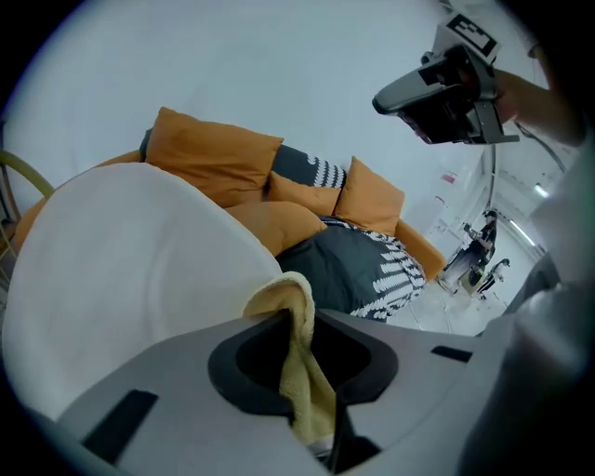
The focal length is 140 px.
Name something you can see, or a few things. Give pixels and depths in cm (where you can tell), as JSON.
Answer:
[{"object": "yellow cloth", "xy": [290, 299], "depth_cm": 10.3}, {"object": "white seat", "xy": [131, 271]}]

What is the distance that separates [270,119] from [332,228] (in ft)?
2.04

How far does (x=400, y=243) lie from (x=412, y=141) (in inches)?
32.84

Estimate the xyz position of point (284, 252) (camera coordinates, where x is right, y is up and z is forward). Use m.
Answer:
(-0.042, -0.049, 0.447)

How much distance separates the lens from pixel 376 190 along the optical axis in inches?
30.65

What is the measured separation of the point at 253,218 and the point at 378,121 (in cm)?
100.5

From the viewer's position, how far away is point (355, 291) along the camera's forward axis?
0.42 m

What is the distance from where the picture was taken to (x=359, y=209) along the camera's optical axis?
78.0 cm

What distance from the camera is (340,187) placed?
0.81 meters

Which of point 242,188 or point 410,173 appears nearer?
point 242,188

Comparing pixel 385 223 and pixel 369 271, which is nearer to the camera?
pixel 369 271

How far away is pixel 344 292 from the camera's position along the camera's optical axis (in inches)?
16.11

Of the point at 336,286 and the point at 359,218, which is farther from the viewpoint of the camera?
the point at 359,218

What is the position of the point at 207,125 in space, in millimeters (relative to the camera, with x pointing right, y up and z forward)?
(-333, 412, 384)

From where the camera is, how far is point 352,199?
0.76 meters

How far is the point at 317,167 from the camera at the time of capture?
2.340ft

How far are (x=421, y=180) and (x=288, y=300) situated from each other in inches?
65.28

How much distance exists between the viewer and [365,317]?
17.52 inches
